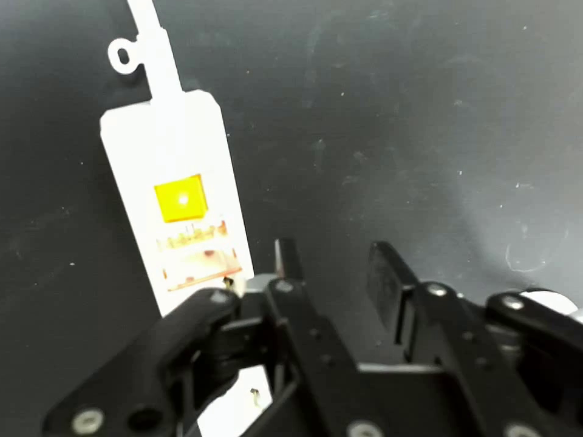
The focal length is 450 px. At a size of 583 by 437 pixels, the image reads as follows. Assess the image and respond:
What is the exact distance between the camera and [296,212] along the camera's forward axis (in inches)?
10.20

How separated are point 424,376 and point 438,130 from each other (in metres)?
0.200

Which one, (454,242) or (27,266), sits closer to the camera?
(27,266)

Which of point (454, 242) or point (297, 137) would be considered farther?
point (454, 242)

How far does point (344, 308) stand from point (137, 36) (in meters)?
0.206

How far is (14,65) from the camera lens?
18.2 cm

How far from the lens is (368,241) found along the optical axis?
285mm

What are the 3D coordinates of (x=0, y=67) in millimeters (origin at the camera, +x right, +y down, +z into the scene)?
(-124, -65, 181)

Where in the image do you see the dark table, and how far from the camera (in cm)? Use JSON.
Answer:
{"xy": [16, 213], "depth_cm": 20.6}

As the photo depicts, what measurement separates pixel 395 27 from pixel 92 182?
173 mm

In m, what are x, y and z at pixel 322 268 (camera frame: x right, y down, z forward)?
(0.019, 0.032, 0.282)

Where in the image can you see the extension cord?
[174, 155]

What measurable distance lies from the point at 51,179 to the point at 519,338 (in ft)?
0.656

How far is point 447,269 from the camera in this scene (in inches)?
12.53

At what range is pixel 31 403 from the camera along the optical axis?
0.826ft

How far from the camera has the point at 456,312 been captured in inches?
4.53

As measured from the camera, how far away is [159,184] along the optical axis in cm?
18.1

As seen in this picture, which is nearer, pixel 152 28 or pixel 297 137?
pixel 152 28

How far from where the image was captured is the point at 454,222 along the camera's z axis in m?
0.303
